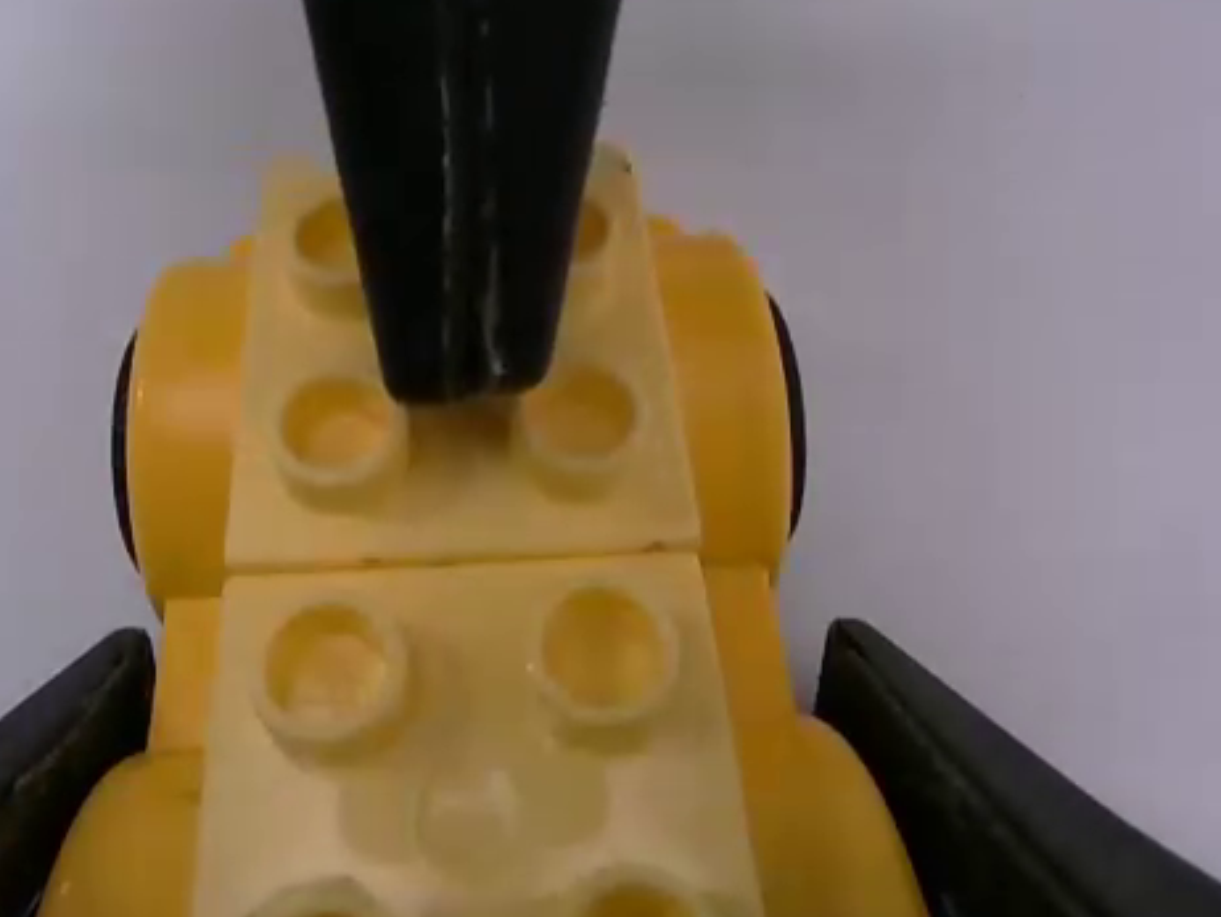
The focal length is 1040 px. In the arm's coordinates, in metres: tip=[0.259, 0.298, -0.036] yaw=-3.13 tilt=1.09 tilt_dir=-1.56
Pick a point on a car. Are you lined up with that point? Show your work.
Car: pixel (461, 749)
Spot straight below the gripper: (494, 690)
Offset right in the image ≈ -0.001 m
Offset up in the image ≈ -0.013 m
Image right, in the arm's axes = (cos(yaw), sin(yaw)) = (cos(-3.13), sin(-3.13)) = (-1.000, -0.012)
Image up, in the arm's axes = (-sin(yaw), cos(yaw)) = (0.012, -1.000)
Move = offset right × image right + offset up × image up = -0.001 × (-1.000, -0.012) + (-0.013) × (0.012, -1.000) = (0.001, 0.013) m
Goal = tip + move = (0.259, 0.298) + (0.001, 0.013) = (0.260, 0.311) m
Length of the move = √(0.001² + 0.013²) = 0.013 m
Lined up (within 0.02 m)? 0.013 < 0.02, so yes
